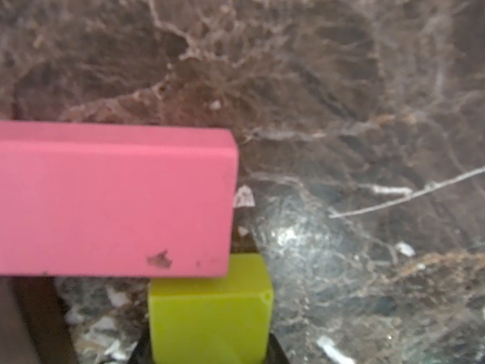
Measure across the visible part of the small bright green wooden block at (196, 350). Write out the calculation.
Actual size ≈ 2.8 cm
Edge pixels: (152, 352), (266, 348)
Size in pixels = √((266 − 152)² + (352 − 348)²) = 114 px
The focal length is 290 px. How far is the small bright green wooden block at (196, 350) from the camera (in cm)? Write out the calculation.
Depth = focal length × actual size ÷ size in pixels = 290 × 2.8 ÷ 114 = 7.1 cm
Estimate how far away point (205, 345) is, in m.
0.071
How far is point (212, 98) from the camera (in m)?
0.059
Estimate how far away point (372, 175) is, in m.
0.067
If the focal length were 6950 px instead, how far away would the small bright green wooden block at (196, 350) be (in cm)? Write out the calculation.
Depth = focal length × actual size ÷ size in pixels = 6950 × 2.8 ÷ 114 = 170.7 cm
